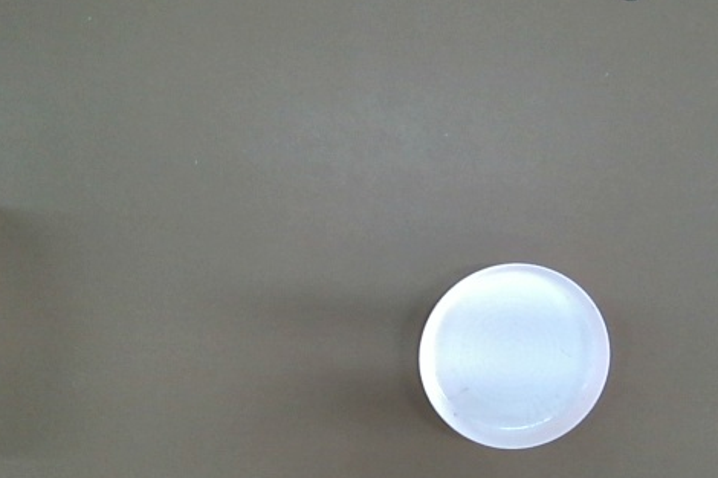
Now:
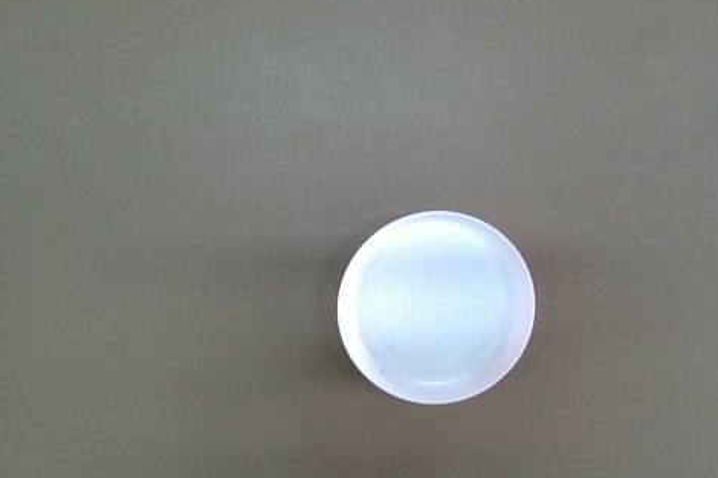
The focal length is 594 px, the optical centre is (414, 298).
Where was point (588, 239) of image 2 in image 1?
[664, 299]
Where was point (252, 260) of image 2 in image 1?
[343, 297]
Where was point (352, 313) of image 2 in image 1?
[431, 355]
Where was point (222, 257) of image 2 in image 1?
[315, 293]
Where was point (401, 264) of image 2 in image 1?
[482, 312]
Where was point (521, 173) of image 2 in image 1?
[603, 233]
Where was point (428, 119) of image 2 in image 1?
[518, 178]
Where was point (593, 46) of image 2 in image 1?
[679, 119]
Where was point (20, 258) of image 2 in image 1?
[132, 281]
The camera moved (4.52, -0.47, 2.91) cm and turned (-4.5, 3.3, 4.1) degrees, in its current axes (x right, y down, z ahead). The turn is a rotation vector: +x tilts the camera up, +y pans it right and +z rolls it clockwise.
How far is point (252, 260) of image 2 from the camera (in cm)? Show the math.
In image 1: (343, 297)
Lens distortion: small
Corrected for the turn = (343, 297) rotated by (4.5, -3.3, -4.1) degrees = (306, 256)
Shift in x = 306 − 252 = 54 px
Pixels from centre = 306 − 414 = -108 px
Depth = (focal length × move right − pixels from centre × move ahead) ÷ shift = (594 × 4.52 − (-108) × 2.91) ÷ 54 = (2684.88 − (-314.28)) ÷ 54 = 2999.16 ÷ 54 = 55.5 cm
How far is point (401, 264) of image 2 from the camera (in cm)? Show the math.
In image 1: (482, 312)
Lens distortion: small
Corrected for the turn = (482, 312) rotated by (4.5, -3.3, -4.1) degrees = (447, 262)
Shift in x = 447 − 401 = 46 px
Pixels from centre = 447 − 414 = 33 px
Depth = (focal length × move right − pixels from centre × move ahead) ÷ shift = (594 × 4.52 − 33 × 2.91) ÷ 46 = (2684.88 − 96.03) ÷ 46 = 2588.85 ÷ 46 = 56.3 cm
